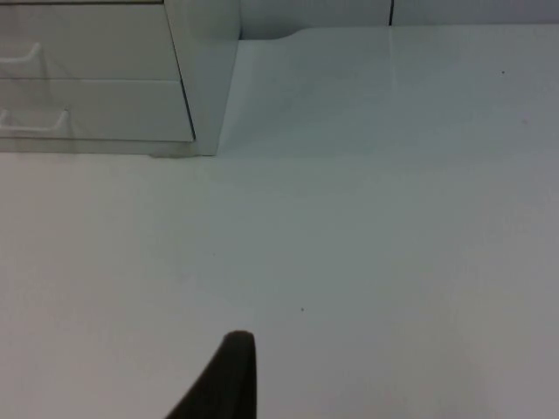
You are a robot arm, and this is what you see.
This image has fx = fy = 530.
Work out how far the spot at (376, 382) is from the camera's viewpoint.
[A] 41 cm
[B] 109 cm
[C] 25 cm
[D] 66 cm
Answer:
[A] 41 cm
Depth of the spot at (101, 74) from the viewer?
[A] 51 cm
[B] 107 cm
Answer:
[A] 51 cm
Can you tell how far the spot at (129, 367) is from the camera?
[A] 71 cm
[B] 119 cm
[C] 25 cm
[D] 42 cm
Answer:
[D] 42 cm
